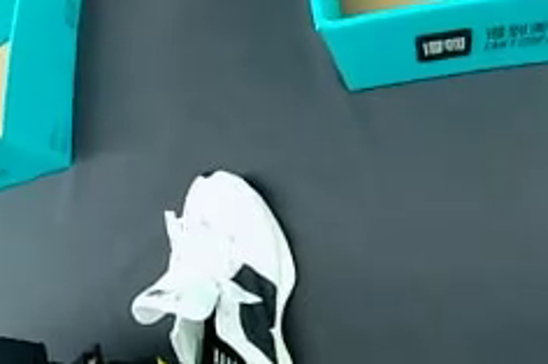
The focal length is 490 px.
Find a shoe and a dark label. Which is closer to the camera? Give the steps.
Shoe: pixel (228, 281), depth ≈ 46.5 cm
Dark label: pixel (444, 45), depth ≈ 42.1 cm
Compare the depths: 42.1 < 46.5
Closer to the camera: dark label
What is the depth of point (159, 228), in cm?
59.2
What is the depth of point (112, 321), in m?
0.602
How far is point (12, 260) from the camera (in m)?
0.686
